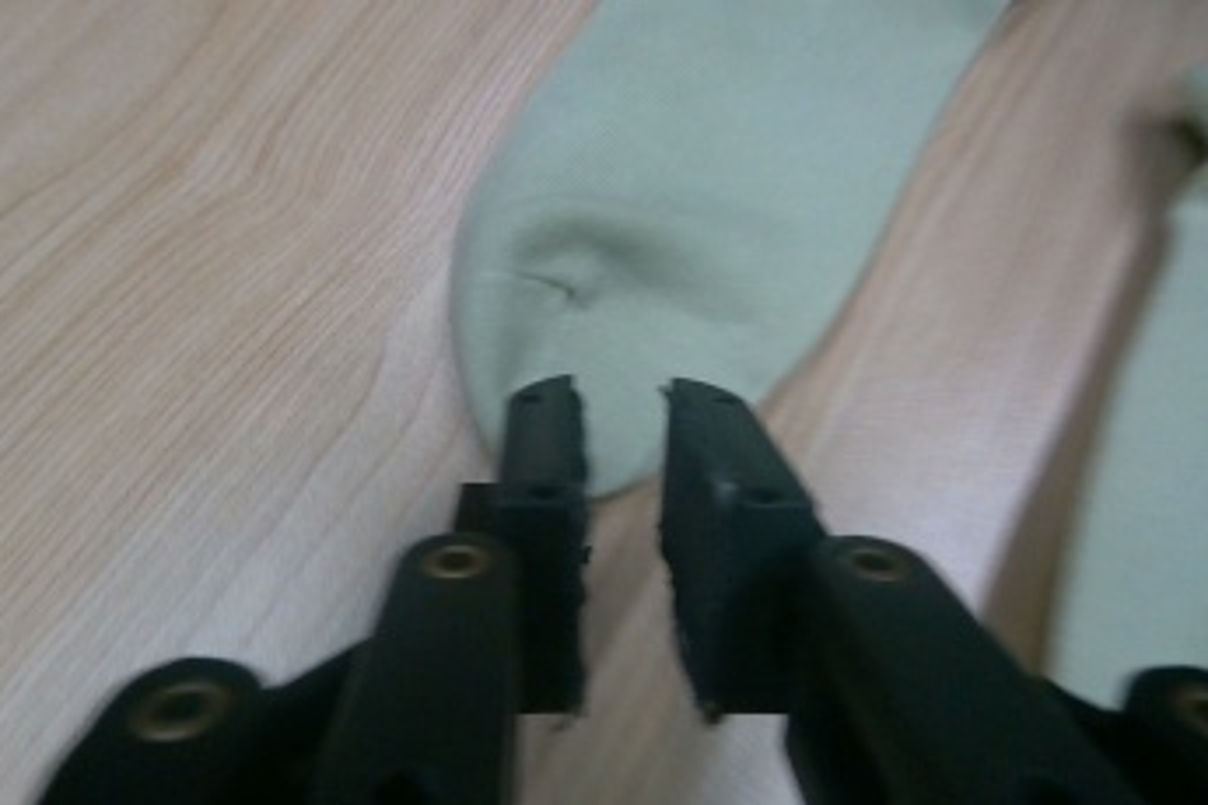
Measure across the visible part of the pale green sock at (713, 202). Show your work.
Physical span ≈ 7.5 cm
Endpoints: (530, 104), (854, 278)
Span in pixels = sqrt((854 - 530)^2 + (278 - 104)^2) = 368 px
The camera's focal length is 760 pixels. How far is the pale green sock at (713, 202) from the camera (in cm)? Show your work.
Depth = focal length * physical span / span in pixels = 760 * 7.5 / 368 = 15.5 cm
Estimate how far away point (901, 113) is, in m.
0.153
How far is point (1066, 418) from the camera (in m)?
0.132
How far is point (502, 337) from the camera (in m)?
0.130
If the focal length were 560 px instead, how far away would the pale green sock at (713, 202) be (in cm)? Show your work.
Depth = focal length * physical span / span in pixels = 560 * 7.5 / 368 = 11.4 cm
